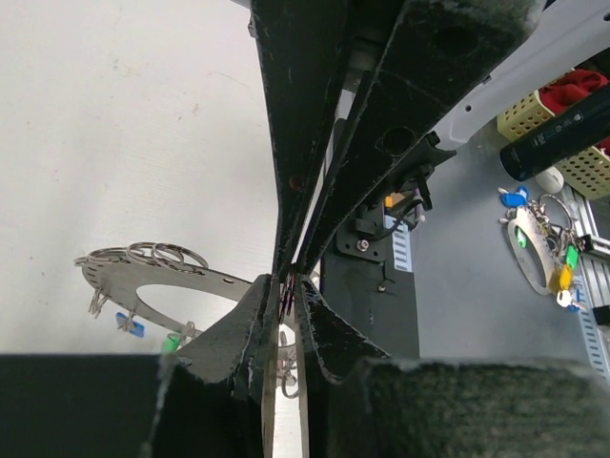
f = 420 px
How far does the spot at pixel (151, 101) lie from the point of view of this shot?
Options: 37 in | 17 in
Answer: 17 in
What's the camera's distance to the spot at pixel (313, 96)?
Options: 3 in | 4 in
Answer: 4 in
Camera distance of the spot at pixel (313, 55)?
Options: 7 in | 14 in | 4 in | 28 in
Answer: 4 in
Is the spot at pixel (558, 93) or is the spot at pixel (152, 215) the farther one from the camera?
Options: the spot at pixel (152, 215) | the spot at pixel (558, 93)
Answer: the spot at pixel (558, 93)
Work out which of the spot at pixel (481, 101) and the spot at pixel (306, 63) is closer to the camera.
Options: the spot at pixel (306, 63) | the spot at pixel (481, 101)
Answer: the spot at pixel (306, 63)
